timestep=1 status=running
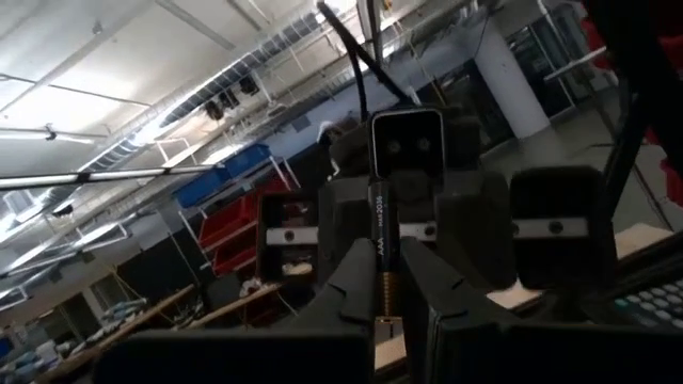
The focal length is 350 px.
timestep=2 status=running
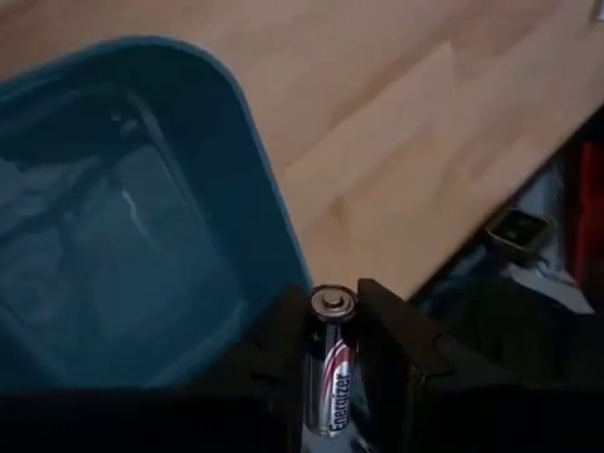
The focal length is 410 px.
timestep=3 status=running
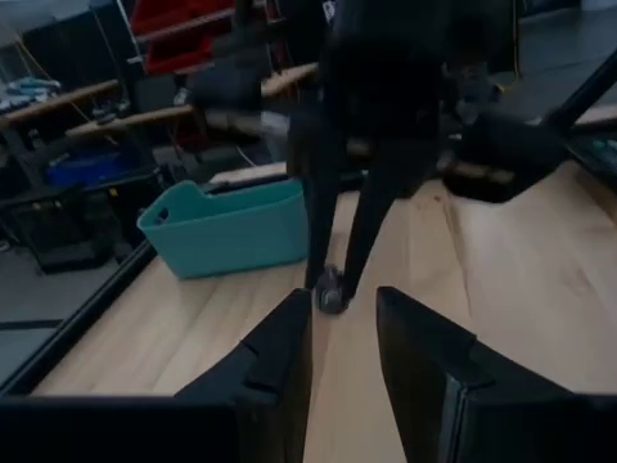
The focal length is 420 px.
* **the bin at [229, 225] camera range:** 0.4 m
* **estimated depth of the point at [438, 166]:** 0.2 m
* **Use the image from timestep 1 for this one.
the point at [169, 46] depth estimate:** 3.3 m
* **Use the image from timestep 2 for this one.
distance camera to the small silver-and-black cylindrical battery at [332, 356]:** 0.1 m
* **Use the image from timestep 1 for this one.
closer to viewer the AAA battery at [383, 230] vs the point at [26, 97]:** The AAA battery at [383, 230]
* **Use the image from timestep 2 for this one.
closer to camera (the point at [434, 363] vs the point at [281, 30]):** The point at [434, 363]
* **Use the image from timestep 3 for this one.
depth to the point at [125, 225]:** 2.4 m
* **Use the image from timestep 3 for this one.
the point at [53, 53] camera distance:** 3.8 m
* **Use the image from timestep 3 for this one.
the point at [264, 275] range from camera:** 0.5 m
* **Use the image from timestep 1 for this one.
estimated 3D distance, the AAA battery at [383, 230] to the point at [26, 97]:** 4.0 m
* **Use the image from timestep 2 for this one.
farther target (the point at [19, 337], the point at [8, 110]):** The point at [19, 337]
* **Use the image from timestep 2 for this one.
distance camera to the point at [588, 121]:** 0.5 m
